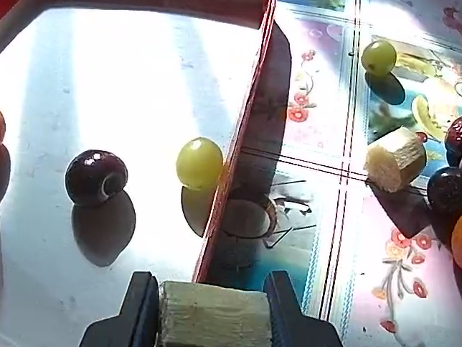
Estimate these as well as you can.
- If a horizontal line swept down the image from its top edge, which would it touch first, the green grape at x=378, y=57 or the dark plum at x=95, y=176?
- the green grape
- To slide the green grape at x=378, y=57 away from the centre of the photo, which side of it should you push on, left or right?
- left
- In normalised coordinates running from -1 at the right edge to +1 at the left edge, is the banana chunk at x=395, y=159's horizontal coordinate negative or positive?
- negative
- If the image were spun a whole turn in its own plane, would the banana chunk at x=395, y=159 lie to the left or right of the dark plum at x=95, y=176?
- right
- If the image is revealed gradually from the bottom up, which of the green grape at x=378, y=57 or the dark plum at x=95, y=176 appears last?
- the green grape
- If the image were flipped horizontally, which would be further left, the green grape at x=378, y=57 or the dark plum at x=95, y=176?
- the green grape
